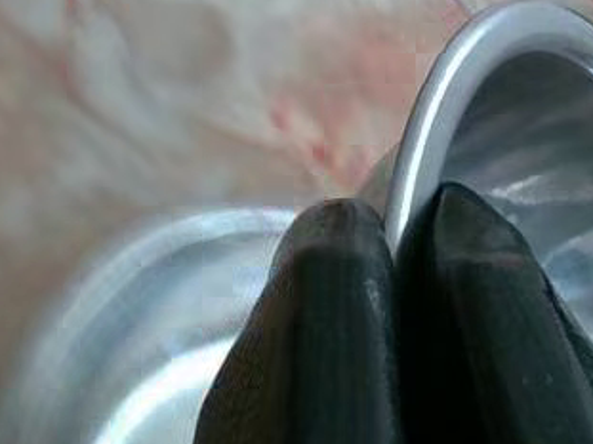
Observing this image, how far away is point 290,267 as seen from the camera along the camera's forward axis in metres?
0.08

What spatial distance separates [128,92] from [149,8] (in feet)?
0.17

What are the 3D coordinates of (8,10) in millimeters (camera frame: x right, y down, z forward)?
(-98, -72, 260)

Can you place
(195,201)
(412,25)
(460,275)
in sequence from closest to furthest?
(460,275), (195,201), (412,25)

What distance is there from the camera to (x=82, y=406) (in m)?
0.19

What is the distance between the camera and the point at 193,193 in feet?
0.85

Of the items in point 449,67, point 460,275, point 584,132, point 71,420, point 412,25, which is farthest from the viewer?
point 412,25

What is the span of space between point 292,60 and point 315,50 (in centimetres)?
2.1

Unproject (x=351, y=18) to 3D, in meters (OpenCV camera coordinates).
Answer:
(0.028, -0.105, 0.392)

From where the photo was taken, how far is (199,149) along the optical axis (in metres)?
0.27

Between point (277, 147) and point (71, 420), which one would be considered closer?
point (71, 420)

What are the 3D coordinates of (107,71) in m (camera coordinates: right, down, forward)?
(-0.066, -0.053, 0.270)

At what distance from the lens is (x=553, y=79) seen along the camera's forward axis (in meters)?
0.14

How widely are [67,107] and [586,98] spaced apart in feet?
0.55

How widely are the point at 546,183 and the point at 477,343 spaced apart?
3.90 inches

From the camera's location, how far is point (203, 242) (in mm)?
241

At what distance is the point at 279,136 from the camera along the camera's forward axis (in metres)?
0.30

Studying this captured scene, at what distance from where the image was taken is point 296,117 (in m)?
0.32

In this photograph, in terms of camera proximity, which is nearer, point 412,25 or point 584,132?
point 584,132

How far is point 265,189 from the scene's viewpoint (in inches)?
11.06

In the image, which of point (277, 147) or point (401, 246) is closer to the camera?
point (401, 246)

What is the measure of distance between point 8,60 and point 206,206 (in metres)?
0.08
